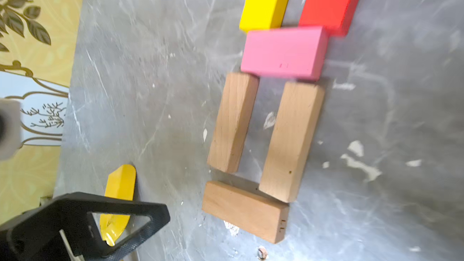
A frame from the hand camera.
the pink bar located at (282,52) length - 6.0 cm.
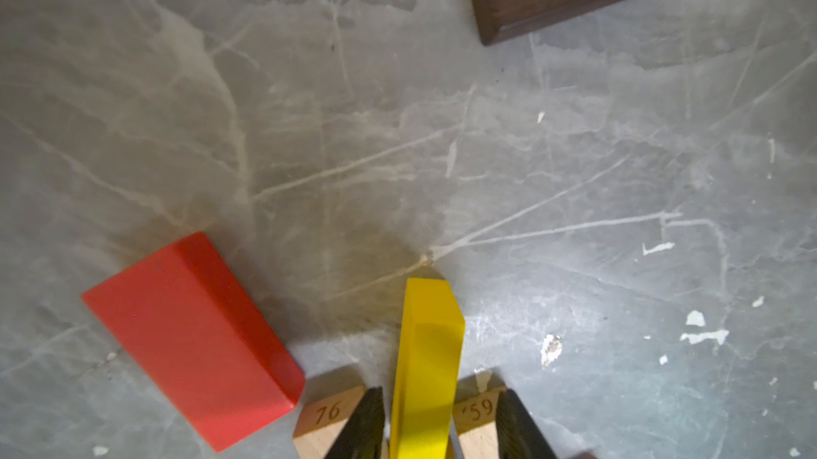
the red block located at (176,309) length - 6.0 cm.
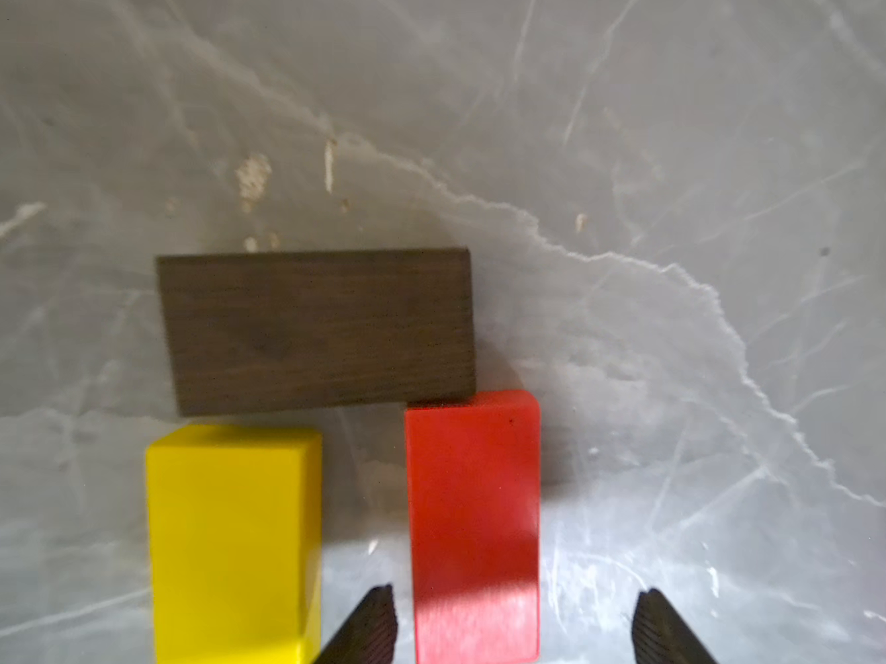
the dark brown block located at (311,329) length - 5.9 cm.
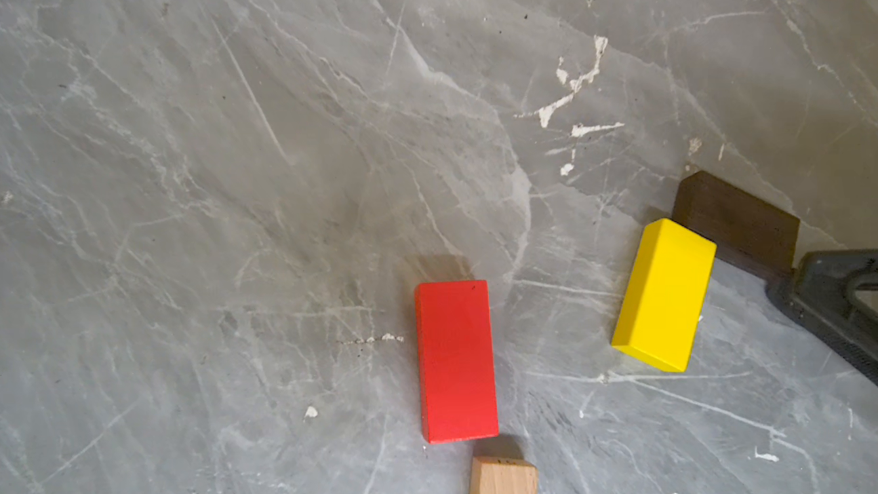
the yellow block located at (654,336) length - 6.2 cm.
